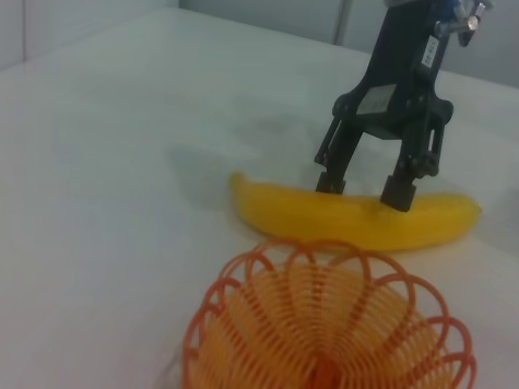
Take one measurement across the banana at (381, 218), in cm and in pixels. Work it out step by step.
Actual span ≈ 17.5 cm
Endpoints: (235, 205), (472, 227)
Span in the image = √((472 - 235)² + (227 - 205)²) = 238 px
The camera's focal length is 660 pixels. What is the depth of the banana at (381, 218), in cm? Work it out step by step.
Distance = focal length × actual span / span in the image = 660 × 17.5 / 238 = 48.5 cm
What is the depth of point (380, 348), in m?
0.356
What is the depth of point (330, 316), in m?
0.370
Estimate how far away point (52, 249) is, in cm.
41.8
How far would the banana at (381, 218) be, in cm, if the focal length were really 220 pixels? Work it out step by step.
Distance = focal length × actual span / span in the image = 220 × 17.5 / 238 = 16.2 cm
